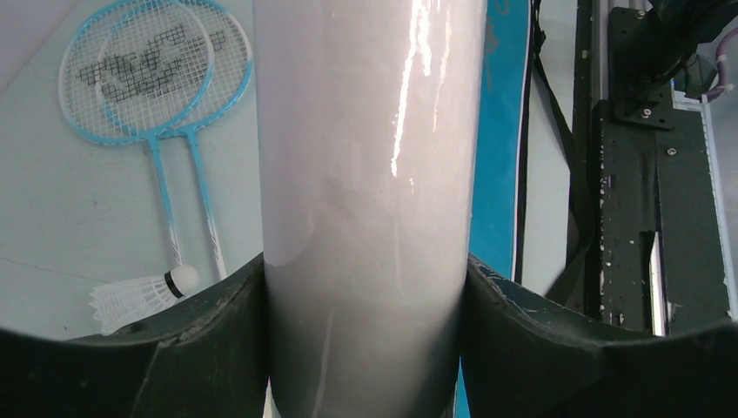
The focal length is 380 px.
Judging by eye, the white shuttlecock is 314 millimetres from the camera.
The straight-line distance between the gripper tips and the long white tube near x=370, y=64 is 85 millimetres.
Relative to the end effector, the white shuttlecock falls on the left.
